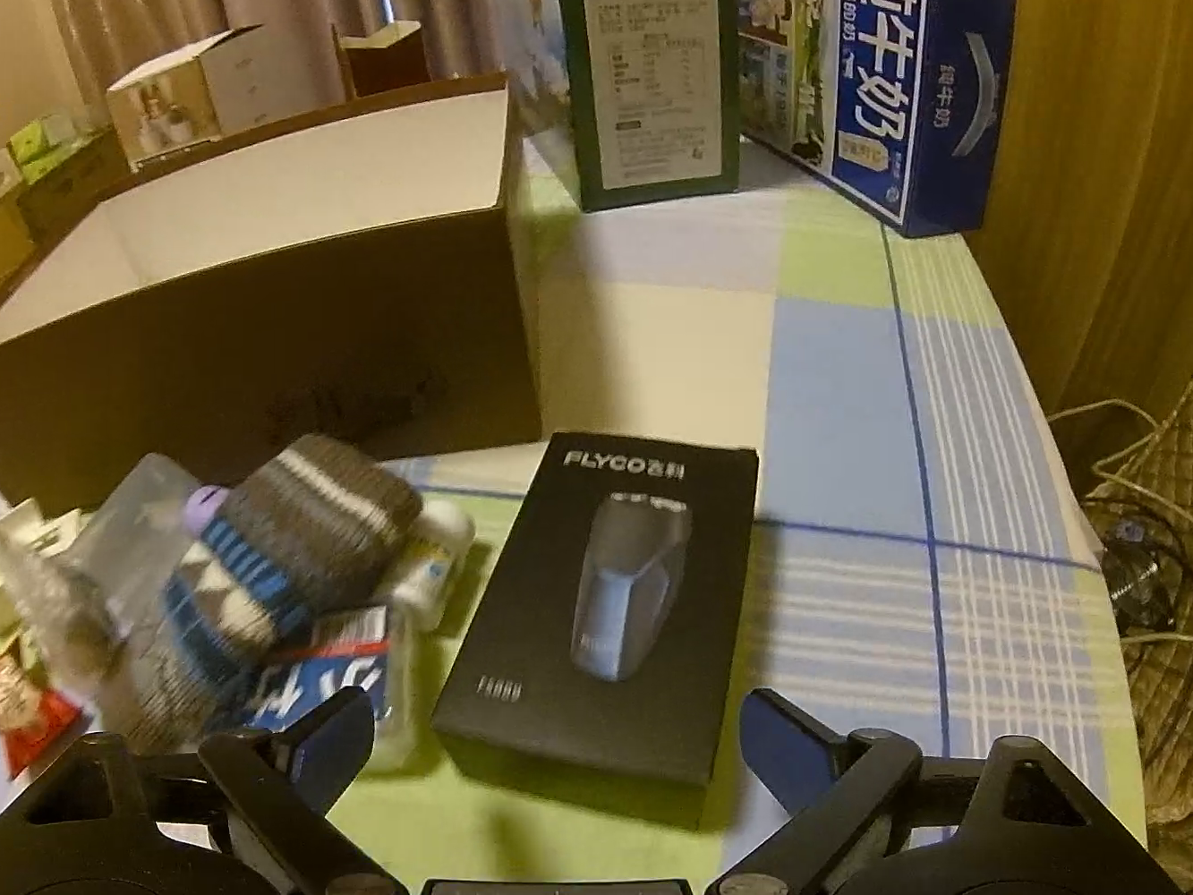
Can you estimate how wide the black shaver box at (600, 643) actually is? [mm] 78 millimetres
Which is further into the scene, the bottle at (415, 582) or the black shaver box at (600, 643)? The bottle
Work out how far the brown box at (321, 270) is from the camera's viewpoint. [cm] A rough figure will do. 23 centimetres
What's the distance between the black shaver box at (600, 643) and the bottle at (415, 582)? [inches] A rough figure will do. 3 inches
